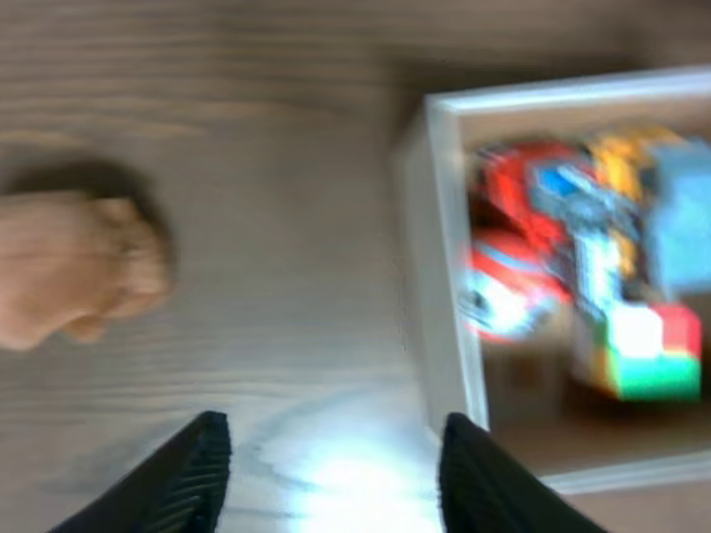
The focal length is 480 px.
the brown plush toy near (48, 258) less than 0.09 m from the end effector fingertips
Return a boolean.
false
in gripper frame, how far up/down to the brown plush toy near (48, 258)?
down: 0.025 m
